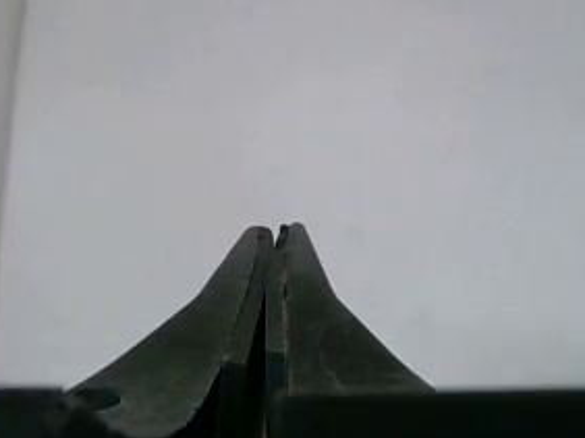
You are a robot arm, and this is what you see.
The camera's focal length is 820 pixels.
Operator: The spot at (x=25, y=185) or the spot at (x=500, y=308): which one is farther away from the camera?
A) the spot at (x=25, y=185)
B) the spot at (x=500, y=308)
Robot: A
Operator: In this picture, how far from the camera is the spot at (x=463, y=324)?
A) 337 millimeters
B) 173 millimeters
Robot: A
Operator: Who is nearer to the camera, the spot at (x=127, y=152) or the spot at (x=7, y=279)?
A) the spot at (x=127, y=152)
B) the spot at (x=7, y=279)
Robot: A
